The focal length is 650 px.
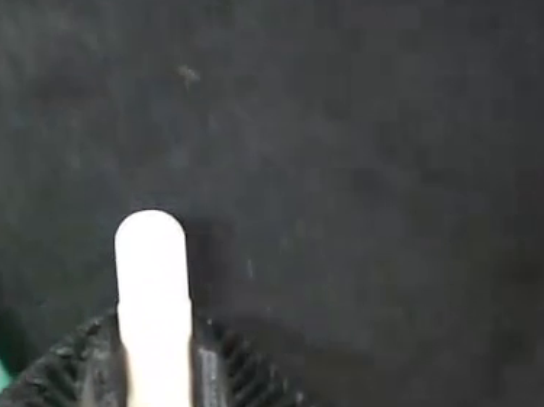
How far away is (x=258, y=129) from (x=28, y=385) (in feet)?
0.192

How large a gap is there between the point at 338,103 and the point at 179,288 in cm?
4.4

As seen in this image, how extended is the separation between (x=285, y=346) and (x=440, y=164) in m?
0.047

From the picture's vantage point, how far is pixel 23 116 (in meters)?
0.111

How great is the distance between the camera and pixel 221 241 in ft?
0.405

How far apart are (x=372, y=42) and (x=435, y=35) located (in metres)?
0.011

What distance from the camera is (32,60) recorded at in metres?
0.108

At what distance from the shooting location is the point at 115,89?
0.363ft

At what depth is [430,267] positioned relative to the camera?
0.130 m

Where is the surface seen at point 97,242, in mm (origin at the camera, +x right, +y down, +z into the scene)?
(-33, 7, 121)

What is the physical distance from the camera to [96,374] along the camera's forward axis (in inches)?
4.37

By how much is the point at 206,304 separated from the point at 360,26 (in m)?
0.058

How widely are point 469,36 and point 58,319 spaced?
91 mm

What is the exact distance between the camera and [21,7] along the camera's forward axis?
0.347 feet

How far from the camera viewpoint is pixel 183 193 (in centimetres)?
11.9

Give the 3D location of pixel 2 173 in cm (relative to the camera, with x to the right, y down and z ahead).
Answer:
(-4.8, -0.5, 11.4)

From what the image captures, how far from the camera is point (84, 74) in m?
0.109

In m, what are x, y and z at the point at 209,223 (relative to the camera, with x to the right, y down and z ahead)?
(-0.012, 0.004, 0.122)
